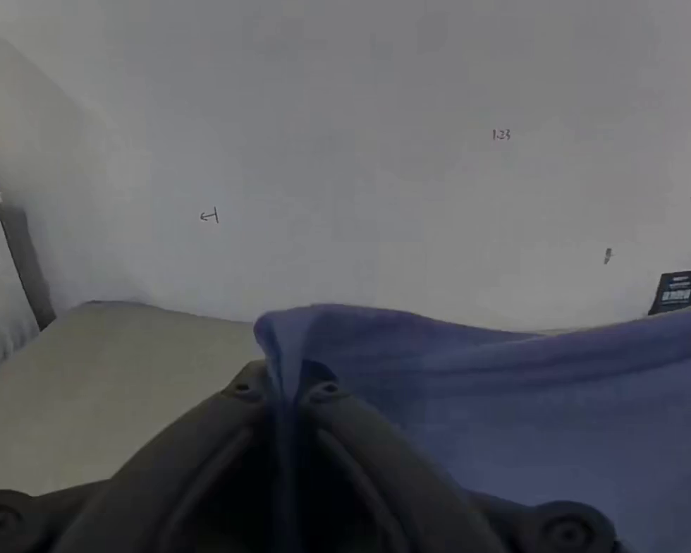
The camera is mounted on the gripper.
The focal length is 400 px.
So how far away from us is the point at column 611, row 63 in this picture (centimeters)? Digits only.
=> 65.0
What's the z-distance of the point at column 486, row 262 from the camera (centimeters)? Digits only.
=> 89.0
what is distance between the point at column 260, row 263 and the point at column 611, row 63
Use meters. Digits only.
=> 0.912
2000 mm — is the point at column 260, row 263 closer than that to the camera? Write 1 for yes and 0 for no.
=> 1
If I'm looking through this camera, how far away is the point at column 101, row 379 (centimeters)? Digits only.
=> 73.2
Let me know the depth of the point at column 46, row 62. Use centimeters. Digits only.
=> 68.8
